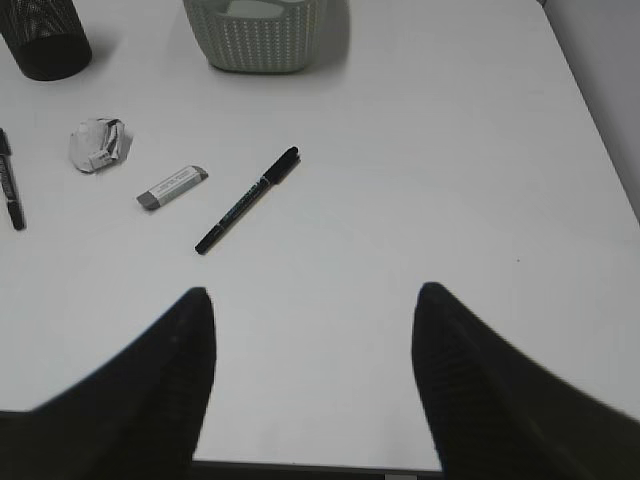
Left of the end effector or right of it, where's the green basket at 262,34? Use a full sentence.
The lateral correction needed for the green basket at 262,34 is to the left.
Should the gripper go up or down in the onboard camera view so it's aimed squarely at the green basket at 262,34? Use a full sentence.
Going by the hand-eye camera, the hand must shift toward the green basket at 262,34 up.
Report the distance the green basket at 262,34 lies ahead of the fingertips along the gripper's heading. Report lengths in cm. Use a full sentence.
Only counting the approach direction, the green basket at 262,34 is forward of the fingertip plane by 42.6cm.
